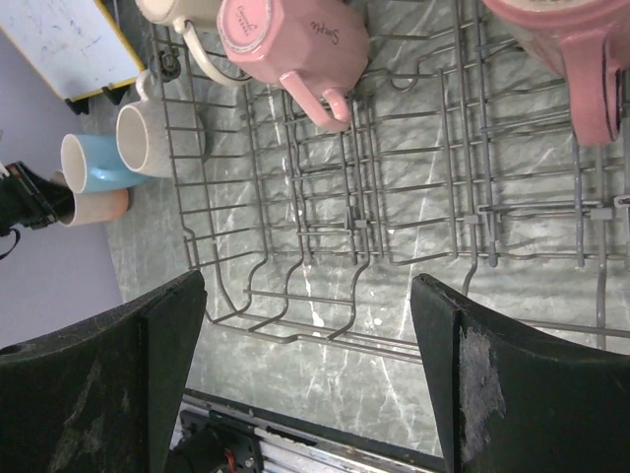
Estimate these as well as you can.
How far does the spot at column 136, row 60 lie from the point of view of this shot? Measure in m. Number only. 0.515
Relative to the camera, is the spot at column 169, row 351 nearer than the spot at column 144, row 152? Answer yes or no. yes
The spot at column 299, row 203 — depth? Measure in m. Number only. 0.425
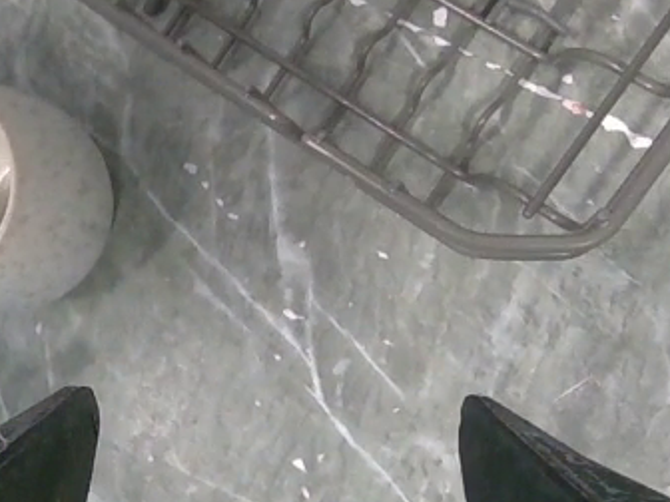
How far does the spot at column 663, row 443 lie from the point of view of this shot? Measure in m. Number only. 0.321
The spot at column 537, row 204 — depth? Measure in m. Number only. 0.334
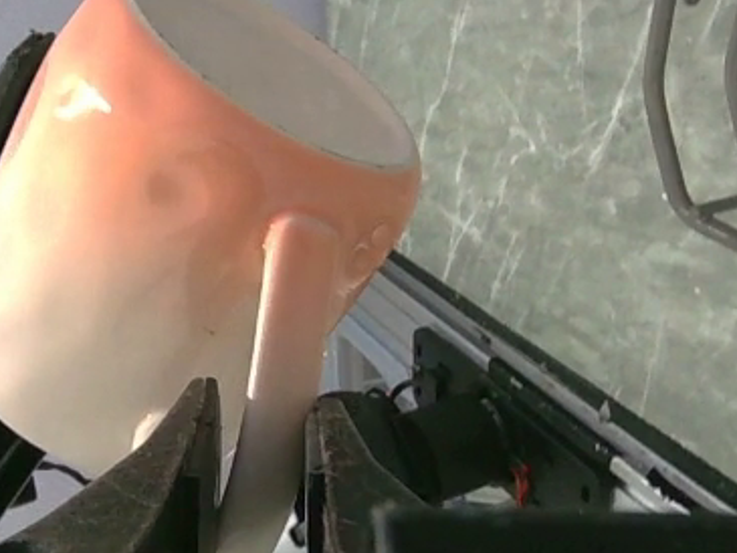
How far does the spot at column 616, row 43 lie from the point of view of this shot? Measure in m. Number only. 0.376
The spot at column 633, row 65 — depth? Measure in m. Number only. 0.370
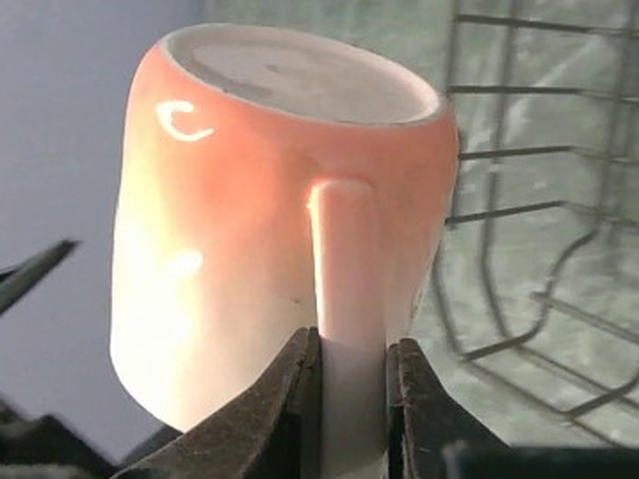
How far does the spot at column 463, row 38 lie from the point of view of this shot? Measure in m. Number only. 0.410
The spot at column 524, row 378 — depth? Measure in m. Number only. 0.406
